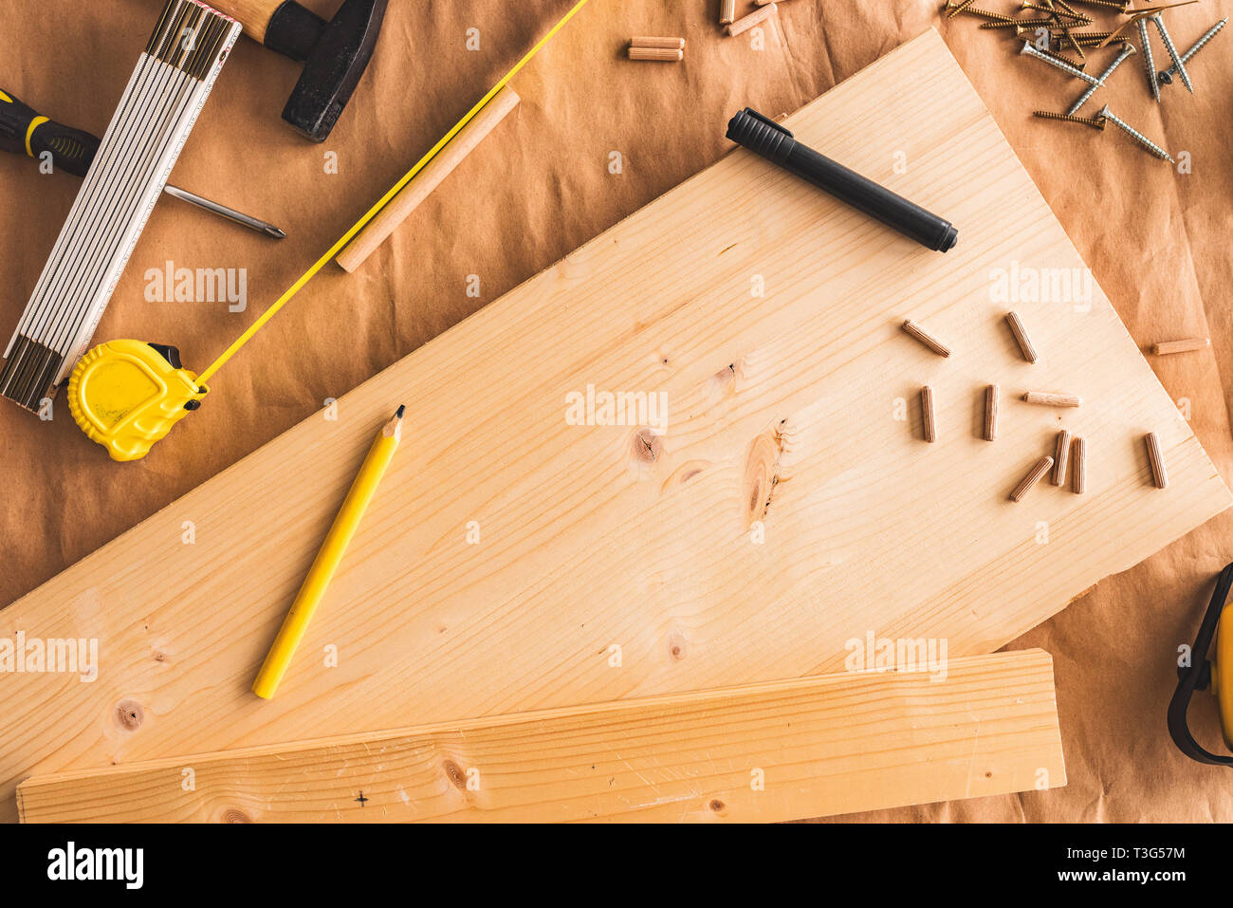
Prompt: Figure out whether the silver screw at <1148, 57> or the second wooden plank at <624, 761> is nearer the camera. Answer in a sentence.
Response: In this photo, of the second wooden plank at <624, 761> and the silver screw at <1148, 57>, the one closer to the camera is the second wooden plank.

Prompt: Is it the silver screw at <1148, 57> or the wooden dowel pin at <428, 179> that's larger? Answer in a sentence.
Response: Physically, out of the wooden dowel pin at <428, 179> and the silver screw at <1148, 57>, the larger is the wooden dowel pin.

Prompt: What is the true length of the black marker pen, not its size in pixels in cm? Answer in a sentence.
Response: The span of the black marker pen along its longest direction is 12.6 centimetres.

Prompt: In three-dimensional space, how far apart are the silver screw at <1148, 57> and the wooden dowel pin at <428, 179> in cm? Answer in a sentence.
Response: The Euclidean distance from the silver screw at <1148, 57> to the wooden dowel pin at <428, 179> measures 41.4 centimetres.

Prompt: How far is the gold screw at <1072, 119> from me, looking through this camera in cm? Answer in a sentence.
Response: Relative to the camera, the gold screw at <1072, 119> sits at a depth of 50.8 centimetres.

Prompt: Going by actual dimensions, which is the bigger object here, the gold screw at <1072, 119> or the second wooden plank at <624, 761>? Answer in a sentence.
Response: Comparing the gold screw at <1072, 119> and the second wooden plank at <624, 761>, the one that measures more along its longest axis is the second wooden plank.

